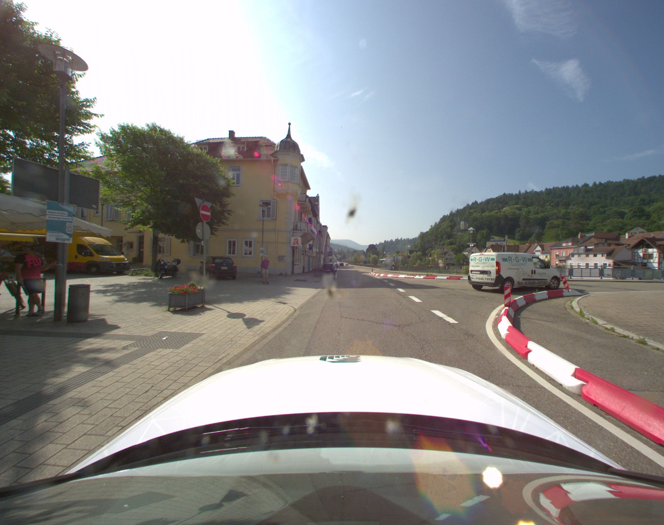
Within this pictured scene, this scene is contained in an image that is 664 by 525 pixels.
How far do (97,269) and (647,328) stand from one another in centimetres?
2403

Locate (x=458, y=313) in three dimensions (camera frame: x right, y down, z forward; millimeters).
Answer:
(3462, 1471, 7061)

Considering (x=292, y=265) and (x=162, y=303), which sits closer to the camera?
(x=162, y=303)

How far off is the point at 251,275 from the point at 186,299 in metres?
14.4

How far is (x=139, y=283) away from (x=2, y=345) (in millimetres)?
10717

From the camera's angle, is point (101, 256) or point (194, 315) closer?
point (194, 315)

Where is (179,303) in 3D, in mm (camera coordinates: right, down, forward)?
(-4444, 1173, 7039)

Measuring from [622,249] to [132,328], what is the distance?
105444mm

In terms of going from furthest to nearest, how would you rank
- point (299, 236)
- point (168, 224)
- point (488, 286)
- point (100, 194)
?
point (299, 236) > point (168, 224) > point (488, 286) > point (100, 194)

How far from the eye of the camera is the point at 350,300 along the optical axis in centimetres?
958

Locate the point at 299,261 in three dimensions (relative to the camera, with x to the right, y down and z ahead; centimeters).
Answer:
(-410, 6, 2729)

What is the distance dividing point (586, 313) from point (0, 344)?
12442 millimetres

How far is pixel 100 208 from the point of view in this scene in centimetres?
822

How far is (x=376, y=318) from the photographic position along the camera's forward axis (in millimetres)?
6498

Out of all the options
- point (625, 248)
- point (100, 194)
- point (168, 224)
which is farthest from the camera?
point (625, 248)

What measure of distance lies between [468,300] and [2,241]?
24261 mm

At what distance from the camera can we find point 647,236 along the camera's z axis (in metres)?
67.1

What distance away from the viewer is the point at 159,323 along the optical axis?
5.61m

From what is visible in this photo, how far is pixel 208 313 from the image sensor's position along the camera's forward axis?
686 centimetres

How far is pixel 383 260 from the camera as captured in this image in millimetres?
61667

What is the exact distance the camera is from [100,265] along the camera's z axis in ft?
51.6

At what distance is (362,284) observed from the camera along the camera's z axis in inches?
623

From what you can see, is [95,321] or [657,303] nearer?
[95,321]
